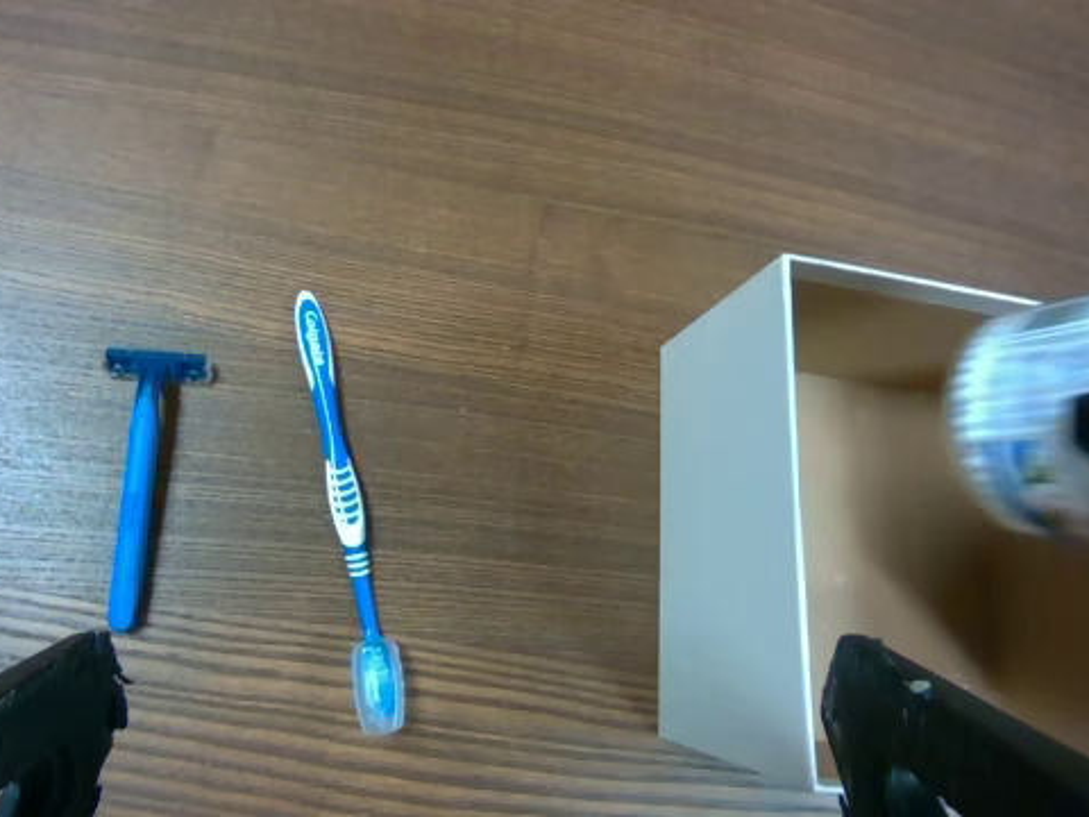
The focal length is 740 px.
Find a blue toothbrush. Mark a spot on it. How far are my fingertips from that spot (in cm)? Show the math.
Where the fingertips would meet: pixel (467, 672), depth ≈ 9.5 cm
Blue toothbrush: pixel (375, 650), depth ≈ 28.8 cm
Ahead = object depth − fingertip depth = 28.8 − 9.5 = 19.3 cm
Right of the fingertips ≈ -3.8 cm
Down from the fingertips ≈ 6.0 cm
Straight-line distance = √(ahead² + right² + down²) = √(19.3² + (-3.8)² + 6.0²) = 20.6 cm
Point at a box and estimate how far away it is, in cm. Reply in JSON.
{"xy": [829, 536], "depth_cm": 36.2}
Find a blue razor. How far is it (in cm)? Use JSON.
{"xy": [159, 366], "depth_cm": 30.3}
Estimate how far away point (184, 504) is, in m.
0.302
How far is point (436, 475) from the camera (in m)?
0.328
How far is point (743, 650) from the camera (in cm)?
26.3
